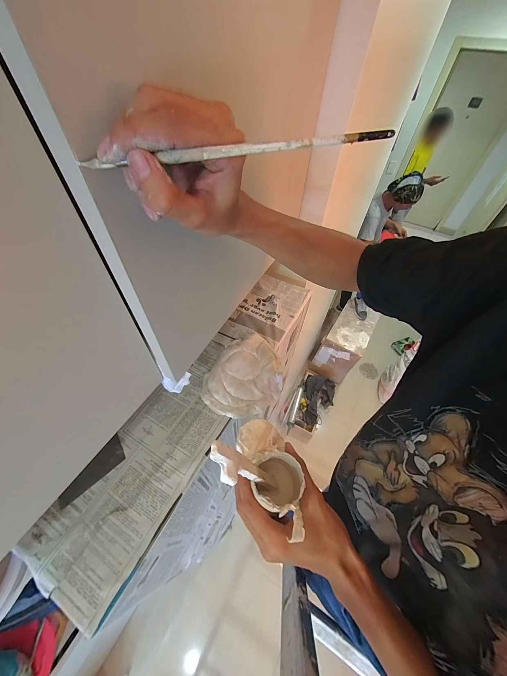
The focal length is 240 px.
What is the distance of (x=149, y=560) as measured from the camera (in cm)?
36.1

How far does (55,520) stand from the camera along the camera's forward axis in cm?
34.9

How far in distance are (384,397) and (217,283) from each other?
2418mm

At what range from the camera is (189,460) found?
392 millimetres

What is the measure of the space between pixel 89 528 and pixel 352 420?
2.34 m

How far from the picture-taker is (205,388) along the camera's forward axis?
0.46 meters

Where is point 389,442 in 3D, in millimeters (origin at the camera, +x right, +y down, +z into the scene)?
(189, 144, 337)

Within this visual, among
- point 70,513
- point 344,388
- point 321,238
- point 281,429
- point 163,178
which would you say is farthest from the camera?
point 344,388

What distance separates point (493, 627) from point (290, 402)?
2.11 metres

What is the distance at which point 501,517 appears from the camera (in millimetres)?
214

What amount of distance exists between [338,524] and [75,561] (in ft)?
1.12

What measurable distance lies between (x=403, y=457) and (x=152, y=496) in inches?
14.23

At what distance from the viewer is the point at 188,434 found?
418mm

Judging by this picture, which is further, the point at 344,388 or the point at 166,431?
the point at 344,388

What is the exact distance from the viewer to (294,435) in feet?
6.80

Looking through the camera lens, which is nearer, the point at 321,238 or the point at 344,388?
the point at 321,238

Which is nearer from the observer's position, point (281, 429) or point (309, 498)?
point (309, 498)

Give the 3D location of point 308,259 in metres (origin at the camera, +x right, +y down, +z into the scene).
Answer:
(0.070, -0.101, 0.312)

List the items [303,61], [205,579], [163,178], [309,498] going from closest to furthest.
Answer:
[163,178]
[309,498]
[303,61]
[205,579]

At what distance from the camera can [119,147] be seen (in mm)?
134

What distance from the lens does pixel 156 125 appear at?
0.13 meters

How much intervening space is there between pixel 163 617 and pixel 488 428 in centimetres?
218.5

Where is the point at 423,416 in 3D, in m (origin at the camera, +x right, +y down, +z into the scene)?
(0.211, 0.097, 0.301)
